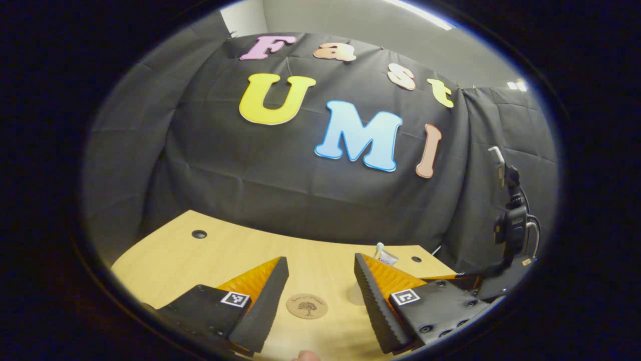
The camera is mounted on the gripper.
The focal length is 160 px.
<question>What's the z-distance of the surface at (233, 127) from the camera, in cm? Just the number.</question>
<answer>65.0</answer>
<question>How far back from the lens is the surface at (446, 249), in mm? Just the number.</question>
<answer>740</answer>
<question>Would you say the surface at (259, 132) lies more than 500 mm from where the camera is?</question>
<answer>yes</answer>
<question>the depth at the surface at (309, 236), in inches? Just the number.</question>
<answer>31.6</answer>
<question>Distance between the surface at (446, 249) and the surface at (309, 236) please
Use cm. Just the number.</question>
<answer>90.9</answer>
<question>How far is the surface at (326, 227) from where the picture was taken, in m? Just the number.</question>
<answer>0.803</answer>
